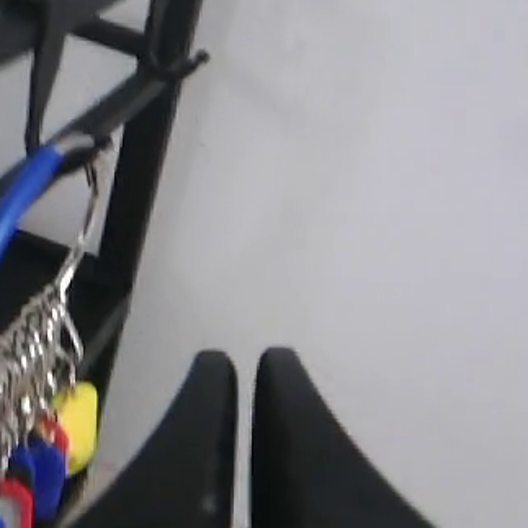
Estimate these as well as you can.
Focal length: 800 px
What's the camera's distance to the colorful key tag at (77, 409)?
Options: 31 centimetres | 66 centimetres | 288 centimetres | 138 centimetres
31 centimetres
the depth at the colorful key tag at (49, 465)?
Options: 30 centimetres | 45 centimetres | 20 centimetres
30 centimetres
